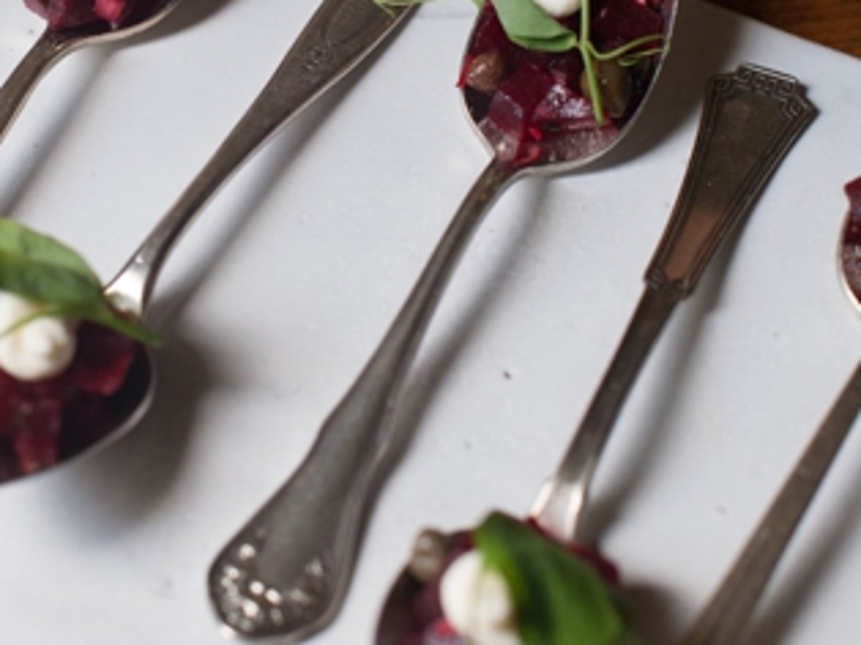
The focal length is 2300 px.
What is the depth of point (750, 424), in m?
0.350
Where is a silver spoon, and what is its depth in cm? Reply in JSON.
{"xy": [362, 424], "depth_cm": 34.3}
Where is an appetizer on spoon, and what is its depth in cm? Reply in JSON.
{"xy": [520, 135], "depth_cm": 37.4}
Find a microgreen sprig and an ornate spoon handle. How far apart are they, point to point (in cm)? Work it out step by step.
Microgreen sprig: pixel (528, 9), depth: about 36.7 cm
Ornate spoon handle: pixel (684, 252), depth: about 36.5 cm
Offset across the image: about 4.6 cm
Depth offset = 36.7 - 36.5 = 0.2 cm
Straight-line distance = sqrt(offset across the image^2 + depth offset^2) = sqrt(4.6^2 + 0.2^2) = 4.6 cm
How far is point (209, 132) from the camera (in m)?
0.386
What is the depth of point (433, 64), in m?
0.396
